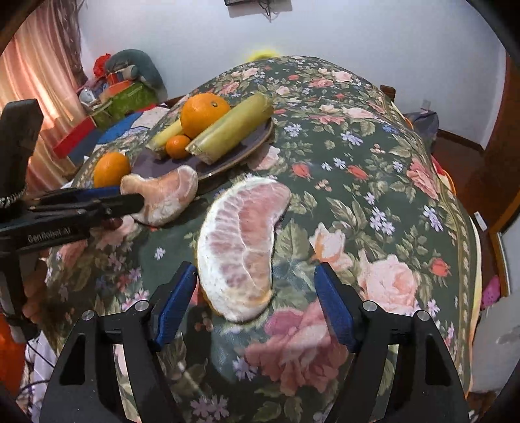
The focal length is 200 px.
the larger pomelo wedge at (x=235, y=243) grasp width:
4.8 centimetres
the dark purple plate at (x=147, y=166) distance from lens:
24.3 centimetres
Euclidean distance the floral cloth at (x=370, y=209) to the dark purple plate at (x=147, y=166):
27.3 centimetres
